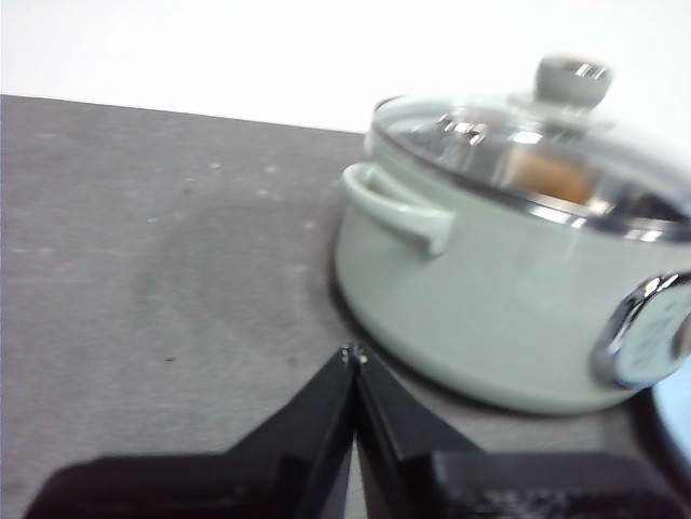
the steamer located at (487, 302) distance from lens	25.9 cm
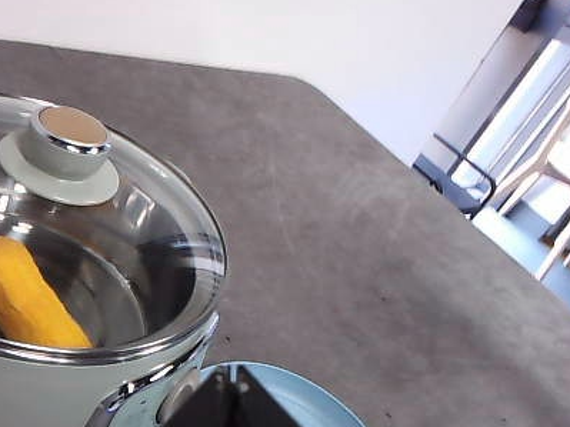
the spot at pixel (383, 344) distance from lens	67.5 cm
